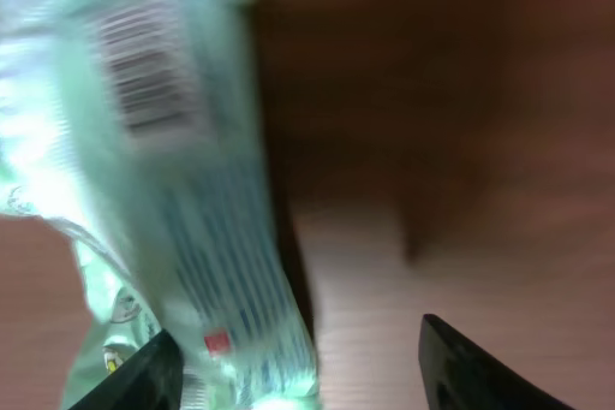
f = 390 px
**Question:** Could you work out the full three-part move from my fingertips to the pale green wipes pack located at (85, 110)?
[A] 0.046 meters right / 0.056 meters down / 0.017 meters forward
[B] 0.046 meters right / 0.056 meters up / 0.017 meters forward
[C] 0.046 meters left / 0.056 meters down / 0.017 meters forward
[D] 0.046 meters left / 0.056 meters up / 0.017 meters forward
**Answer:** [D]

